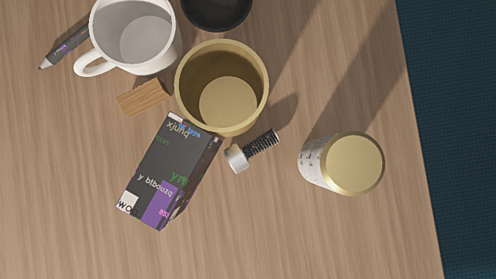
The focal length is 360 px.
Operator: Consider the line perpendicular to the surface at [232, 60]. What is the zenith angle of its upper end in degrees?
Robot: 89
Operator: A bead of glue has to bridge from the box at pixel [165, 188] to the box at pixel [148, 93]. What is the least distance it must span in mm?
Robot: 40
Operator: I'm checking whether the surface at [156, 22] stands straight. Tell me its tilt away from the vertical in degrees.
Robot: 90
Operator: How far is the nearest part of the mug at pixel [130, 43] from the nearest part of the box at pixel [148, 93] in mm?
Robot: 6
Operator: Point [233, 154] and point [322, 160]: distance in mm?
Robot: 126
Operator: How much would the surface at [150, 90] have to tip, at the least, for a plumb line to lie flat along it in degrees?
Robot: 90
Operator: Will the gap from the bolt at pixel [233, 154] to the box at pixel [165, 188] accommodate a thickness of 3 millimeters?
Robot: Yes
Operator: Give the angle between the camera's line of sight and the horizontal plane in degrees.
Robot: 87
